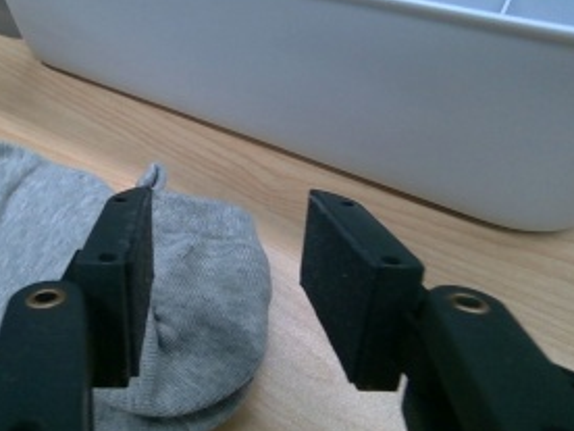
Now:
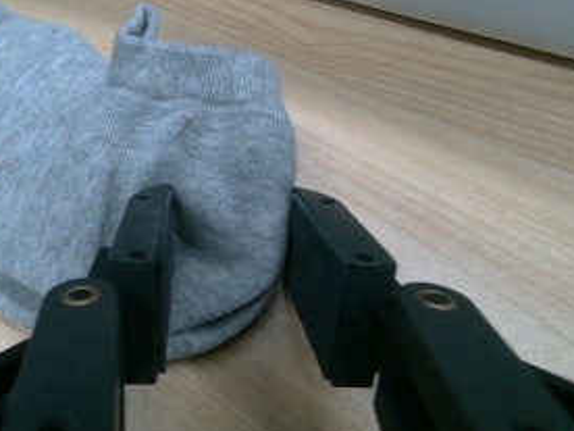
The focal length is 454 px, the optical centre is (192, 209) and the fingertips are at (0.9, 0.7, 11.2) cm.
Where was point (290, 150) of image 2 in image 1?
[266, 272]
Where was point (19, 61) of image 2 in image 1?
[54, 200]
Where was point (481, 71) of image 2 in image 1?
[405, 220]
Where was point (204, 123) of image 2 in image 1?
[202, 251]
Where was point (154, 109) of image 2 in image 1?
[164, 239]
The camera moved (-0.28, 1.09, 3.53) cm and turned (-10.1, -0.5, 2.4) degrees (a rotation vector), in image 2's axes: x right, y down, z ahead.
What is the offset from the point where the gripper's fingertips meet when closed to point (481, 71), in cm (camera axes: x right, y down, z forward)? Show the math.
In image 1: (405, 220)
Lens distortion: small
Without the rotation = (405, 220) rotated by (10.1, 0.5, -2.4) degrees = (411, 130)
Shift in x = 411 - 481 = -70 px
Pixels from centre = 411 - 192 = 219 px
Depth = (focal length * move right - pixels from centre * move ahead) / shift = (454 * (-0.28) - 219 * 3.53) / (-70) = (-127.12 - 773.07) / (-70) = -900.19 / (-70) = 12.9 cm
Right of the camera = (x - centre x) * depth / focal length = (481 - 192) * 12.9 / 454 = 8.2 cm
Down from the camera = (y - centre y) * depth / focal length = (71 - 209) * 12.9 / 454 = -3.9 cm
From the fingertips = (right, down, depth) - fingertips = (8.2, -3.9, 12.9) - (0.9, 0.7, 11.2) = (7.3, -4.6, 1.7) cm
Would closing now pinch that exact spot? no
